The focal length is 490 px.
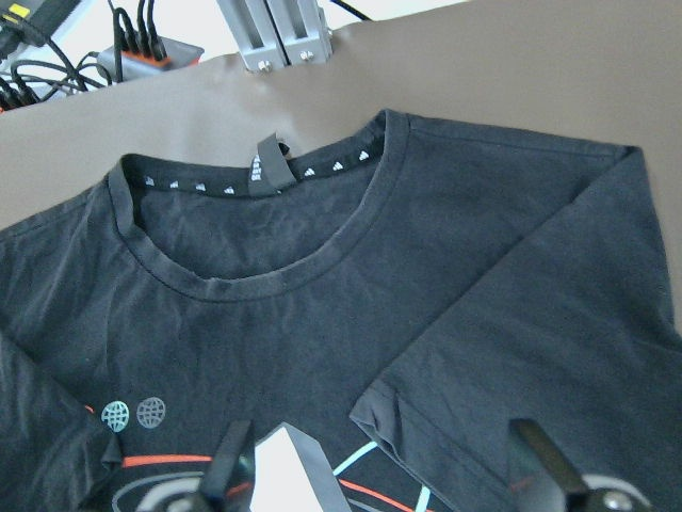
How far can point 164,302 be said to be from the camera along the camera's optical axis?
0.339 m

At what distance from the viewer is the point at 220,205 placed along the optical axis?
37.1cm

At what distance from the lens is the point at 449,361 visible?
27.6 centimetres

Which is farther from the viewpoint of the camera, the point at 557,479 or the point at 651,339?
the point at 651,339

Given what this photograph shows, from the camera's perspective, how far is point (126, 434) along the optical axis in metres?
0.305

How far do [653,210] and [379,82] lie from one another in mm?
218

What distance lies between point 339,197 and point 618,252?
18.0 centimetres

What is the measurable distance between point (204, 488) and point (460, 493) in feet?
0.590

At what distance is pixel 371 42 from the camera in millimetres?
421

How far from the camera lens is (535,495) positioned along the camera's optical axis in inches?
4.52

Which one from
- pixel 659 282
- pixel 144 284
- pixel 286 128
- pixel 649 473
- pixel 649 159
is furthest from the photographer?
pixel 286 128

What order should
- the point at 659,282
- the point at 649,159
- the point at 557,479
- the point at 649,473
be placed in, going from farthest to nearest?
the point at 649,159, the point at 659,282, the point at 649,473, the point at 557,479

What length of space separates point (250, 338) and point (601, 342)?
0.204 meters

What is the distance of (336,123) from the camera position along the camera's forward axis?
388mm

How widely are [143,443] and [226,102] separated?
0.911 feet

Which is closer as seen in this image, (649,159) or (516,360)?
(516,360)

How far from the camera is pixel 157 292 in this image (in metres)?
0.344

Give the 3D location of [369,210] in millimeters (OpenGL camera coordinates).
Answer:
(19, 30, -339)

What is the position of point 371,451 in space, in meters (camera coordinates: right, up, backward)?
(0.016, -0.108, -0.270)

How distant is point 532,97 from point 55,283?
0.372 m

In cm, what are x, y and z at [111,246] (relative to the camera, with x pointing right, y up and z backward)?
(-17.4, 0.5, -37.0)

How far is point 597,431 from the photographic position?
0.245m

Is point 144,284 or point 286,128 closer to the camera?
point 144,284
